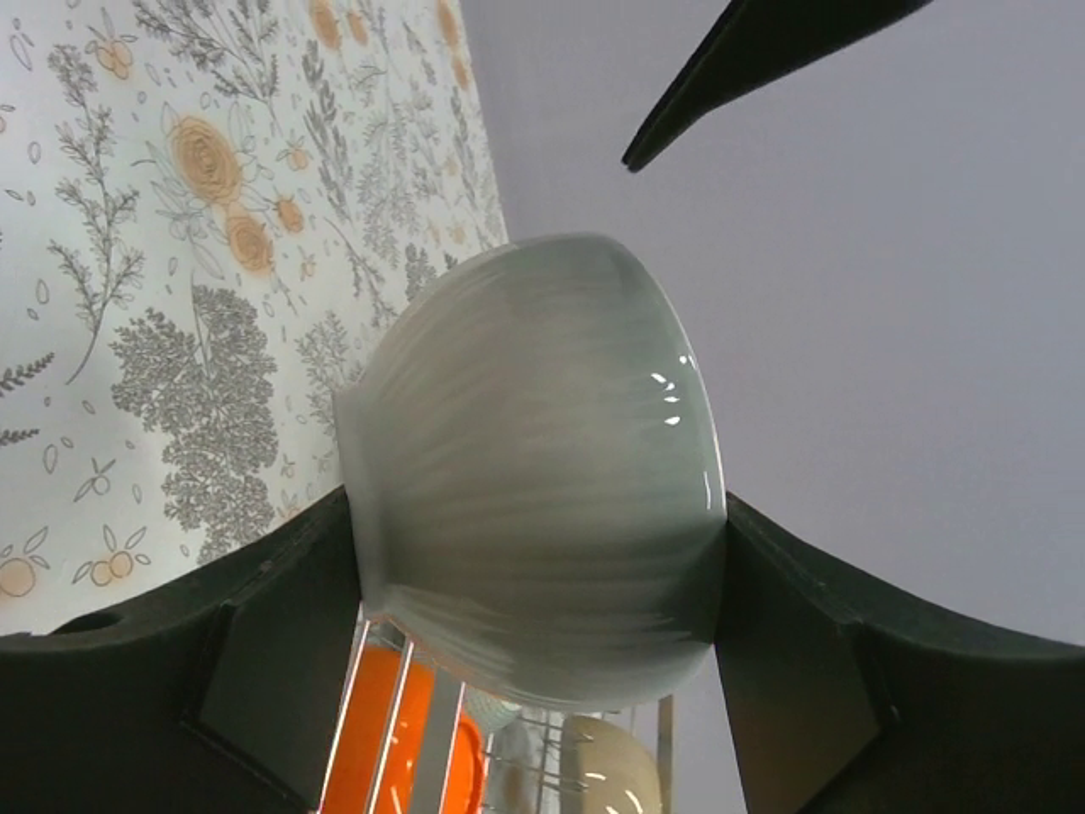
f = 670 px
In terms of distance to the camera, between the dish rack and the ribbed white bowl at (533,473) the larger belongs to the dish rack.
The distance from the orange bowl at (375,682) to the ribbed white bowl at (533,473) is 0.237 m.
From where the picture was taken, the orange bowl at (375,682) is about 0.307 m away.
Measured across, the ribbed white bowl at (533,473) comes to 0.069 m.
